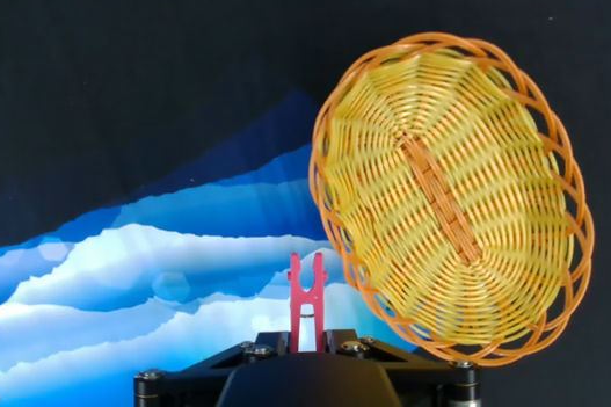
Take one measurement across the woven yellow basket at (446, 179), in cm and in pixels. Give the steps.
Actual size ≈ 14.6 cm
Edge pixels: (334, 247), (572, 156)
Size in pixels = √((572 - 334)² + (247 - 156)²) = 255 px
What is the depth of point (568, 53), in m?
0.321
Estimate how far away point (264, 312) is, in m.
0.382
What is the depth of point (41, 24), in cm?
30.6
